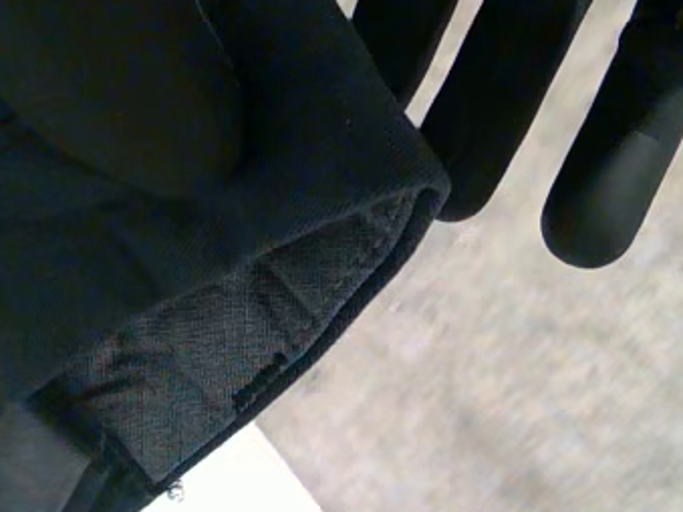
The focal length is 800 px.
Query: Could you estimate how far the spot at (583, 452) is from the camera? Give it in inches.
Result: around 24.6 in
Query: Compared with the spot at (673, 357), is the spot at (337, 500) closer to the camera?
Result: no
Query: I'd like the distance from the camera to the spot at (619, 508). Give it in inches.
Result: around 24.3 in
